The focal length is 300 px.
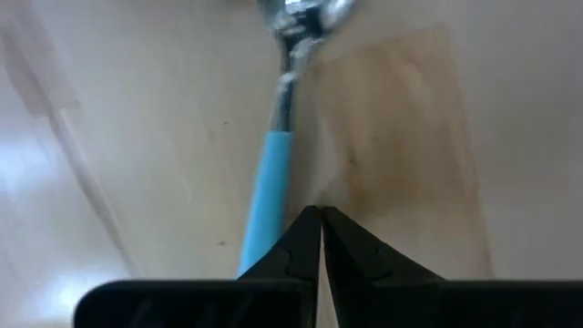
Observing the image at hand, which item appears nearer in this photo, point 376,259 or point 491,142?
point 376,259

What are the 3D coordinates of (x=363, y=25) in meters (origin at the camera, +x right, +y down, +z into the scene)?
(0.022, -0.046, 0.094)

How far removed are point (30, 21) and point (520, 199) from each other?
0.612 feet

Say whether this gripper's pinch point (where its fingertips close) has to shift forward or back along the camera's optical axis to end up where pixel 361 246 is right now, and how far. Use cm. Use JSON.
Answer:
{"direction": "back", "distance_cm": 3.7}

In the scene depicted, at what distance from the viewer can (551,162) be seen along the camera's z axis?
0.098 m

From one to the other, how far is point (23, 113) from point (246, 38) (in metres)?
0.096

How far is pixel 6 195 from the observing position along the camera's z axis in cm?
12.6

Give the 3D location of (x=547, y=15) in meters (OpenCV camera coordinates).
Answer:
(0.076, -0.045, 0.088)

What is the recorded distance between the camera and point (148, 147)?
113 mm

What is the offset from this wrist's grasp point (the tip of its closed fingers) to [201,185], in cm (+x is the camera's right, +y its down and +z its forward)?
(-4.6, -1.2, 0.5)

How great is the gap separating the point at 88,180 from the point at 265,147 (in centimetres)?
7.7

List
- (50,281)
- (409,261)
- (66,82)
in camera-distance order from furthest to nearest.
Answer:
1. (50,281)
2. (66,82)
3. (409,261)

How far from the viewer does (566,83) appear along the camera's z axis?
91 mm

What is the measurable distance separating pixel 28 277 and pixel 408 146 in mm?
177

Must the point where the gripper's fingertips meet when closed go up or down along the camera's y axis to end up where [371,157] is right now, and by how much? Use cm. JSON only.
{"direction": "up", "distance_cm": 2.2}

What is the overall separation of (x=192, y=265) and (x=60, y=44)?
0.323ft

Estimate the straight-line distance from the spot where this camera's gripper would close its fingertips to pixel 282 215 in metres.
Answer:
0.014

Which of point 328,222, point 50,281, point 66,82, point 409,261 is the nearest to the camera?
point 409,261

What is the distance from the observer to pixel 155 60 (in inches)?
4.14

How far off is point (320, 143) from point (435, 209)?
48 mm

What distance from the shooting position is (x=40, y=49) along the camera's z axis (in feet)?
0.358

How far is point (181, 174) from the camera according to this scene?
0.115 meters

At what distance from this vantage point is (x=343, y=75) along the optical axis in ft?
0.324

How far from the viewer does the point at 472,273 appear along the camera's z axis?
11.0 centimetres

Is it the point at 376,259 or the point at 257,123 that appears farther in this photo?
the point at 257,123

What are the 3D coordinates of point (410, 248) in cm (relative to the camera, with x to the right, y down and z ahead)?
(4.4, 3.1, 11.1)

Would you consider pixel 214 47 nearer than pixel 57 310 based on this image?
Yes
